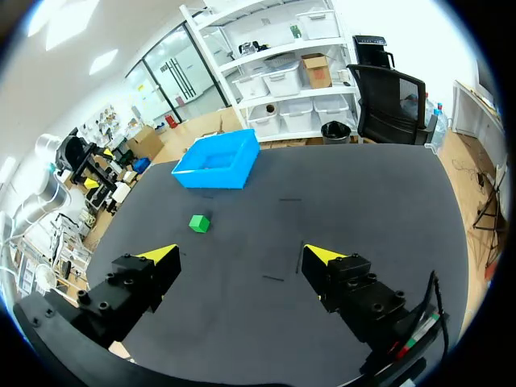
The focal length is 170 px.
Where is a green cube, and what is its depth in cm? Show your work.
Position in the image: (199, 223)
Opposite edges: (189, 221), (210, 226)
Apparent size = √((210 − 189)² + (226 − 221)²) = 22 px
Real size ≈ 4.8 cm
Distance from the camera = focal length × real size / apparent size = 170 × 4.8 / 22 = 37.1 cm
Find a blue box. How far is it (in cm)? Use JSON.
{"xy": [218, 169], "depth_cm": 38.5}
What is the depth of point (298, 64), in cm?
104.2
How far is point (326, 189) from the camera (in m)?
0.320
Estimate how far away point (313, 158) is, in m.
0.394
